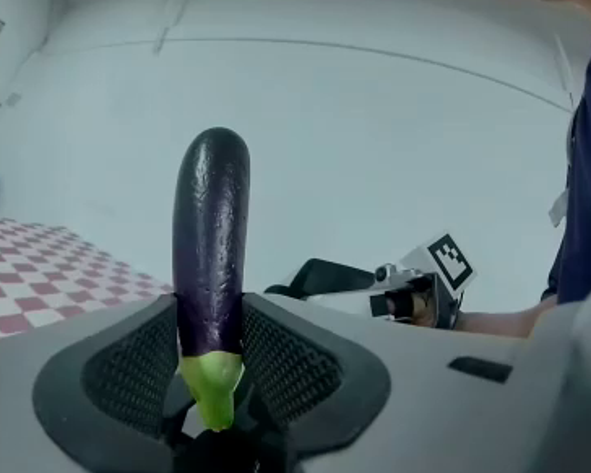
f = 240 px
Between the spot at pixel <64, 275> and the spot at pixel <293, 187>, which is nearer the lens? the spot at pixel <64, 275>
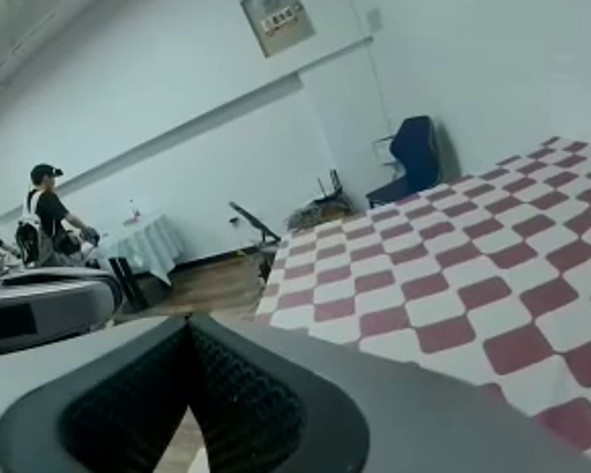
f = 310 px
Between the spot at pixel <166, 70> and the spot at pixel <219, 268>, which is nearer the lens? the spot at pixel <166, 70>
